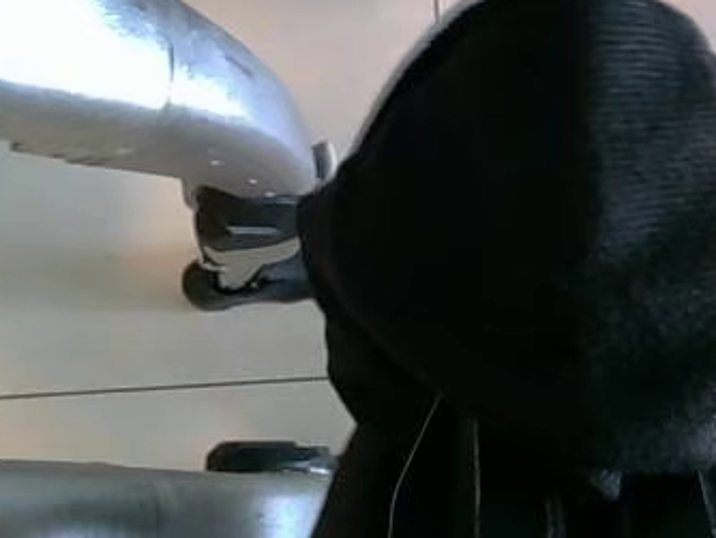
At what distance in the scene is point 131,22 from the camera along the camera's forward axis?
38.0 centimetres

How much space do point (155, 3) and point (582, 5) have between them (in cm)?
36.4

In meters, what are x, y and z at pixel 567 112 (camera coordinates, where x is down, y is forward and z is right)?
(-0.012, 0.063, 0.016)

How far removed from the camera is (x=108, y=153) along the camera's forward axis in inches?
16.38

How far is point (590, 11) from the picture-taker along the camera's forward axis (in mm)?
64

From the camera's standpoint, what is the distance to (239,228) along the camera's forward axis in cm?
56.3

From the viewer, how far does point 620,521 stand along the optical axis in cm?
6.9

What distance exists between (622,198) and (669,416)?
17 millimetres

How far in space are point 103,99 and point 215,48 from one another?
0.074 m

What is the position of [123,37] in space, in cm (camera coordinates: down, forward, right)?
(-9.9, 37.5, -9.9)

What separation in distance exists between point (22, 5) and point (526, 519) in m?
0.326

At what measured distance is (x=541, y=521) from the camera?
68 mm

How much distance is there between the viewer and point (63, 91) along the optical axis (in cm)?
35.9

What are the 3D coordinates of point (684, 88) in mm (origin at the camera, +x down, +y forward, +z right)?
(-14, 63, 25)

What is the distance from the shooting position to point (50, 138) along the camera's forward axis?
0.385 meters

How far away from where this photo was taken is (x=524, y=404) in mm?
65
